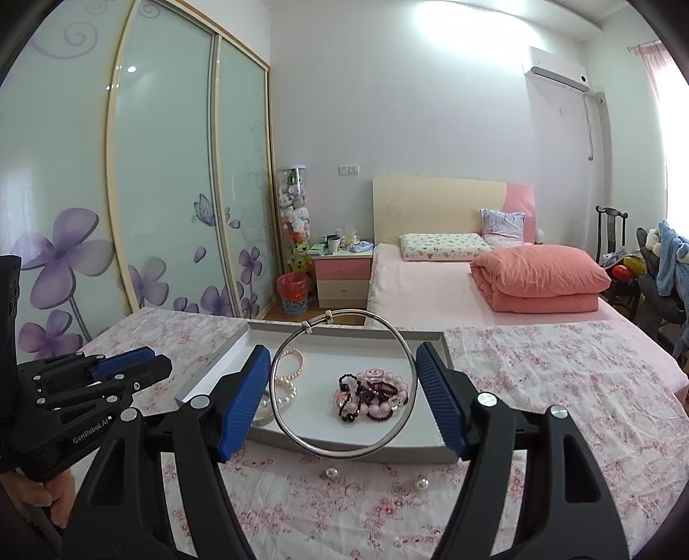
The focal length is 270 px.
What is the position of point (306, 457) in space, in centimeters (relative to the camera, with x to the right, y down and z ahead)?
(-3.8, 18.0, 22.3)

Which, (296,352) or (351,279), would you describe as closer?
(296,352)

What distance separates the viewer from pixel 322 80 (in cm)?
187.6

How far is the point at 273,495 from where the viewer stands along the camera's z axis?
0.585ft

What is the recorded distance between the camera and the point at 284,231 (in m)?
2.21

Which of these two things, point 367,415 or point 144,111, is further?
point 144,111

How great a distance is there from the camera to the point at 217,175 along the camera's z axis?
55.65 inches

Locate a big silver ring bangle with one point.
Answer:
(405, 344)

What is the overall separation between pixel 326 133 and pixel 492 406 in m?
2.38

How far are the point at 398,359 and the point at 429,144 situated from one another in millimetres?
2118

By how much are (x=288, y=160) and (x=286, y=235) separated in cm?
69.5

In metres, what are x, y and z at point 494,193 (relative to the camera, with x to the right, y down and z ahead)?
(1.278, -0.734, 1.913)

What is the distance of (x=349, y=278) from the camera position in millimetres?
2063

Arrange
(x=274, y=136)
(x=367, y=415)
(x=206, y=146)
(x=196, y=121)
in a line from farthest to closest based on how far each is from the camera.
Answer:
1. (x=274, y=136)
2. (x=206, y=146)
3. (x=196, y=121)
4. (x=367, y=415)

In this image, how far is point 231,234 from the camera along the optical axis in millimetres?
1640

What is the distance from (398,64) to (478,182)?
1258 mm

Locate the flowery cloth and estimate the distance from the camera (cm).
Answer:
(538, 370), 29.7 cm

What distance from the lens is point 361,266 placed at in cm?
201.1

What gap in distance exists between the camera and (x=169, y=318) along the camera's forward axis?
1.740 feet
